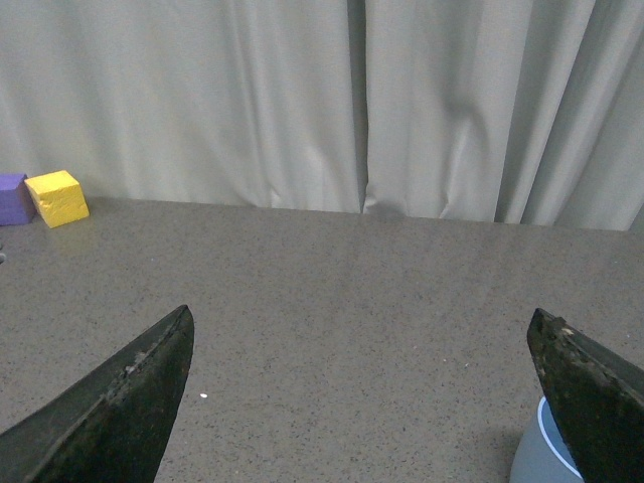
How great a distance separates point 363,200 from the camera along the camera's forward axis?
684mm

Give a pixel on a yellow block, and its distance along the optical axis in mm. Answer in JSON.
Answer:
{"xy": [58, 196], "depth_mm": 593}

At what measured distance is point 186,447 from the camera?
33.6cm

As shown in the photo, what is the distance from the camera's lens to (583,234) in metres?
0.69

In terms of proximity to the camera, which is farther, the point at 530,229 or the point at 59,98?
the point at 530,229

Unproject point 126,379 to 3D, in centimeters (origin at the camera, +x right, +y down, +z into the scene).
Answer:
(-3.4, 2.3, 7.0)

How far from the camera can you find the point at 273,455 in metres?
0.33

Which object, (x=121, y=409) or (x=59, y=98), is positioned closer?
(x=121, y=409)

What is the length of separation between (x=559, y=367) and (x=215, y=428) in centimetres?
33.1

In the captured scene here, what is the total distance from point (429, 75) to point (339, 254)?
29.0 centimetres

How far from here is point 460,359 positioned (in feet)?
1.41

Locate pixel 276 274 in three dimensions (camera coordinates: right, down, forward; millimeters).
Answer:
(-61, 36, 541)

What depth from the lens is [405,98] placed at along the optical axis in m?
0.58

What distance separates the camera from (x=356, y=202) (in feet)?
2.24

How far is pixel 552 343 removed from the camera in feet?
0.29

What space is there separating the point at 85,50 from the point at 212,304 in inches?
16.22

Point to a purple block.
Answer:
(11, 198)

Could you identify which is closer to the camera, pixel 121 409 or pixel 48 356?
pixel 121 409

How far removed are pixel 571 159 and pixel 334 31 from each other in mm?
420
